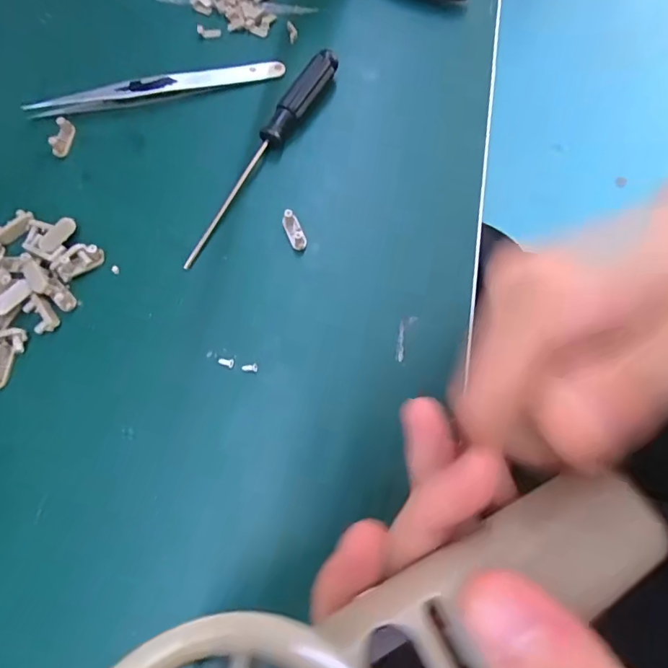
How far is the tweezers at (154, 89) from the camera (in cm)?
25.1
